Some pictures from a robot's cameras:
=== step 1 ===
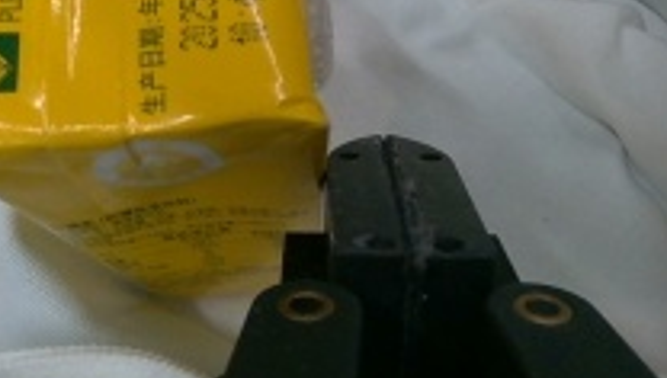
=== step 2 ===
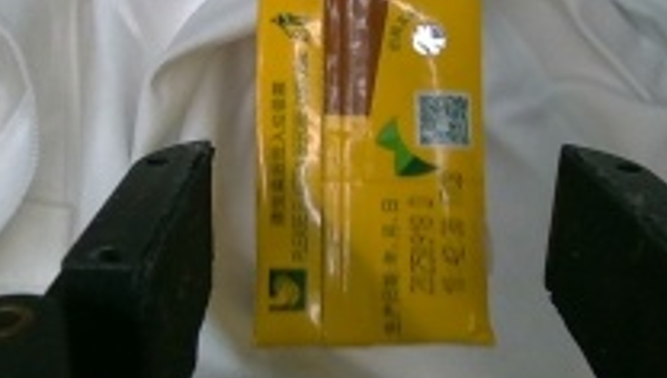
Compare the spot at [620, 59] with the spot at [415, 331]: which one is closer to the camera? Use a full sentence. Comparing the spot at [620, 59] with the spot at [415, 331], the nearer to the camera is the spot at [415, 331].
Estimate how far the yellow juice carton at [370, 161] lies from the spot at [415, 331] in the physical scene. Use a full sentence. Between the spot at [415, 331] and the yellow juice carton at [370, 161], the distance is 3cm.
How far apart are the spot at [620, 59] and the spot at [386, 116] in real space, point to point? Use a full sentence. Measured in 3D, the distance from the spot at [620, 59] to the spot at [386, 116] is 13cm.
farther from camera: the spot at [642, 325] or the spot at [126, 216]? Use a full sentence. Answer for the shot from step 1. Between the spot at [642, 325] and the spot at [126, 216], the more distant from the lens is the spot at [642, 325].
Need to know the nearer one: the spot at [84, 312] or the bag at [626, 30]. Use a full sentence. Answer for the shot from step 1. In the depth comparison of the spot at [84, 312] and the bag at [626, 30], the closer one is the spot at [84, 312].
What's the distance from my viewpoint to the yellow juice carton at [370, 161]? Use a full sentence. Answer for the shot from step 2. The z-distance from the camera to the yellow juice carton at [370, 161] is 11cm.
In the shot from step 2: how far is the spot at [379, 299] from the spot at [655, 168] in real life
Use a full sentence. Measured in 3D, the distance from the spot at [655, 168] to the spot at [379, 299] is 13cm.
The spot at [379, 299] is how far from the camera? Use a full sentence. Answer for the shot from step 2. The spot at [379, 299] sits 11cm from the camera.
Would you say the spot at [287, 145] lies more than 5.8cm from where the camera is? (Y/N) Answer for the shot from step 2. Y
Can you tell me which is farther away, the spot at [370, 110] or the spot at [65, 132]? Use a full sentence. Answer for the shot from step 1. Of the spot at [370, 110] and the spot at [65, 132], the one sitting further away is the spot at [370, 110].
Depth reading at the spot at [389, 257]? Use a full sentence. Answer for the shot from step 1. The distance from the camera to the spot at [389, 257] is 8cm.
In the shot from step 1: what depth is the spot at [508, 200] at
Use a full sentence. Measured from the camera, the spot at [508, 200] is 18cm away.
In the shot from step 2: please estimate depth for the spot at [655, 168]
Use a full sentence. In camera coordinates, the spot at [655, 168] has a depth of 21cm.
